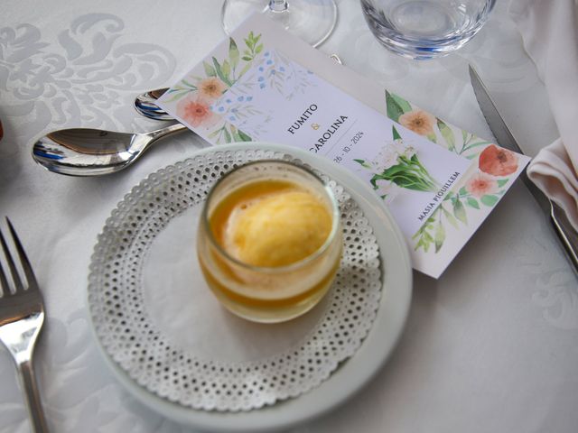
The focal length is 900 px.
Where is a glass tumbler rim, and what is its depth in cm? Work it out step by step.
Pixel: (291, 265)
Opposite edges: (202, 220), (340, 222)
Apparent size = √((340 − 202)² + (222 − 220)²) = 138 px
True size ≈ 6.4 cm
Depth = focal length × true size / apparent size = 900 × 6.4 / 138 = 41.7 cm
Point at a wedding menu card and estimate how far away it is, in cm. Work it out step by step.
Pixel: (348, 133)
Opposite edges: (204, 60), (491, 207)
Apparent size = √((491 − 204)² + (207 − 60)²) = 322 px
True size ≈ 19.2 cm
Depth = focal length × true size / apparent size = 900 × 19.2 / 322 = 53.7 cm
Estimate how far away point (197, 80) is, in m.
0.552
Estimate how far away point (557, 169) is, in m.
0.486
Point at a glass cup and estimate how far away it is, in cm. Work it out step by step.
Pixel: (267, 280)
Opposite edges: (256, 161), (275, 322)
Apparent size = √((275 − 256)² + (322 − 161)²) = 162 px
True size ≈ 7.7 cm
Depth = focal length × true size / apparent size = 900 × 7.7 / 162 = 42.8 cm
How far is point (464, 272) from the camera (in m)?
0.488
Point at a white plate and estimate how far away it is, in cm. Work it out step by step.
Pixel: (350, 367)
Opposite edges: (226, 429), (394, 221)
Apparent size = √((394 − 226)² + (429 − 221)²) = 267 px
True size ≈ 13.0 cm
Depth = focal length × true size / apparent size = 900 × 13.0 / 267 = 43.8 cm
